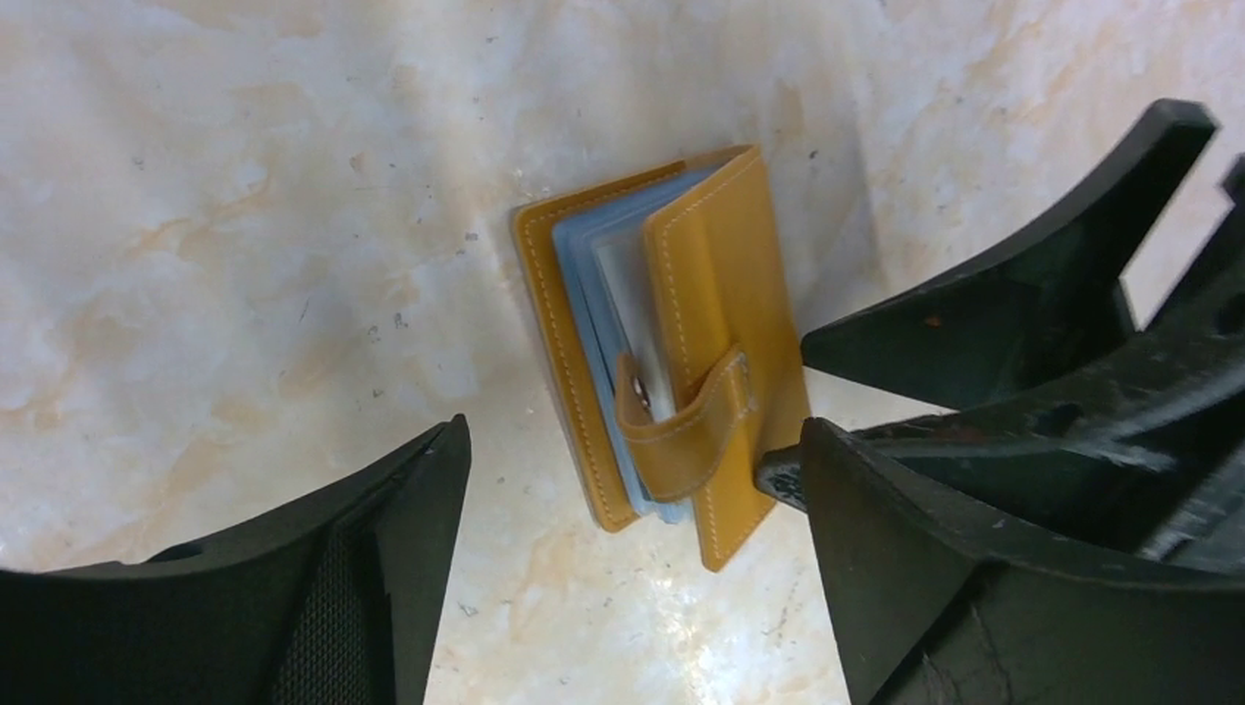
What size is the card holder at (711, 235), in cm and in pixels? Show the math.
Actual span ≈ 11.2 cm
Opposite edges: (633, 176), (733, 553)
Apparent span = √((733 − 633)² + (553 − 176)²) = 390 px
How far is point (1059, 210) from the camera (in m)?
0.177
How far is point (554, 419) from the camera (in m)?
0.188
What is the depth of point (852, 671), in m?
0.114
